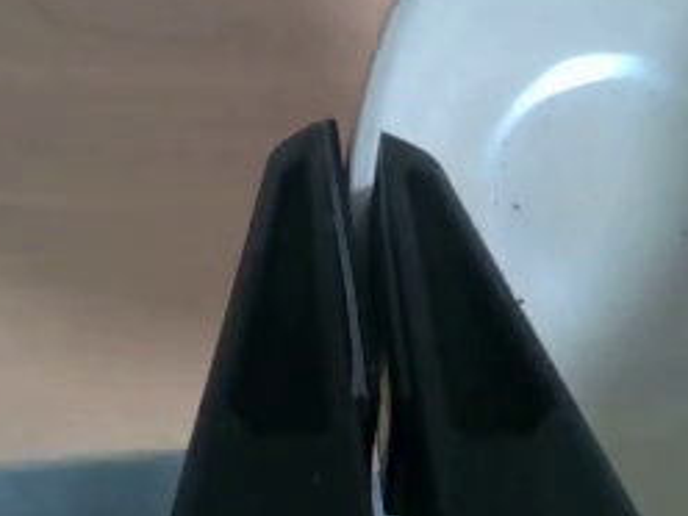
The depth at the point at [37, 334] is 23.3 cm.
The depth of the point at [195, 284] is 25.6 cm.
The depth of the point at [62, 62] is 24.5 cm.
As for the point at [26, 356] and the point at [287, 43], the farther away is the point at [287, 43].
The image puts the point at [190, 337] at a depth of 25.4 cm.
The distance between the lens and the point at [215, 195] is 26.1 cm.
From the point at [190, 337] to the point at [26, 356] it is 4.5 cm.
